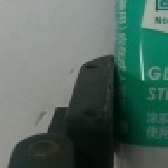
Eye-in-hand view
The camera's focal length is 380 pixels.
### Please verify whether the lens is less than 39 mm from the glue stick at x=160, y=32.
Nope.

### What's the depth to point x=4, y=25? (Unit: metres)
Close to 0.129 m.

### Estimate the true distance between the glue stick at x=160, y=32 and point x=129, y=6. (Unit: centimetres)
About 0.9 cm apart.

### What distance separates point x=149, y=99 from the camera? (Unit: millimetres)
Looks like 80 mm.

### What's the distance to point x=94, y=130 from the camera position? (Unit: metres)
Roughly 0.070 m.

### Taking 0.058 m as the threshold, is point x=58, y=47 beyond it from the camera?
Yep.

